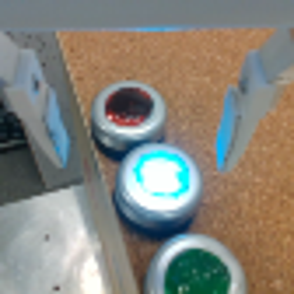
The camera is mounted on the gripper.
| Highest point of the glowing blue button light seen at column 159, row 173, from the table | 4.5 cm |
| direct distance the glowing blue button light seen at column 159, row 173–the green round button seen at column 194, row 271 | 7.4 cm |
